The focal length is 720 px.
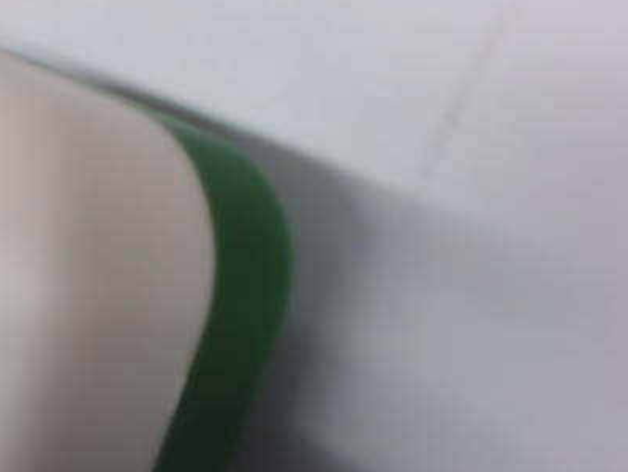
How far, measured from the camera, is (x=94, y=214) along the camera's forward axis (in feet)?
0.243

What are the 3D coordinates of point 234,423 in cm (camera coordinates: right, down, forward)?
(-1.4, 3.4, 12.8)

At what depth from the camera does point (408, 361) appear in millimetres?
129

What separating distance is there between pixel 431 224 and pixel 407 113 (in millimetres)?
20

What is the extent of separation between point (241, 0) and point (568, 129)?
0.209 ft

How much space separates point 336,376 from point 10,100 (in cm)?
7.7

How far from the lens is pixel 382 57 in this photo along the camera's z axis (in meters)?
0.130

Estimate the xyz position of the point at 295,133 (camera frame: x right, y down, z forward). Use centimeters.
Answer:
(-0.4, -1.9, 13.5)

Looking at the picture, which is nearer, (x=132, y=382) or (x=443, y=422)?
(x=132, y=382)

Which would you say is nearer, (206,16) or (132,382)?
(132,382)

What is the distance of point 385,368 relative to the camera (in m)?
0.130

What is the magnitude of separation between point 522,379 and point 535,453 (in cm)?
1.2

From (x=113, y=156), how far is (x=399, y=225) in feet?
0.205

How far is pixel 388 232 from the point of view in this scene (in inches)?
5.11

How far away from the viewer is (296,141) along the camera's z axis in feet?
0.443

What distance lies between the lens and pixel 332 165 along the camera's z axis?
0.436ft

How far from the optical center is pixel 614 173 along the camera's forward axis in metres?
0.118

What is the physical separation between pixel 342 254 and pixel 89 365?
0.066 metres

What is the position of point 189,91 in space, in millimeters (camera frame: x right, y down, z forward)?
(-25, -29, 143)

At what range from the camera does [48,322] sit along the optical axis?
0.229 feet

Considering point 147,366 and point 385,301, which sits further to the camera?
point 385,301
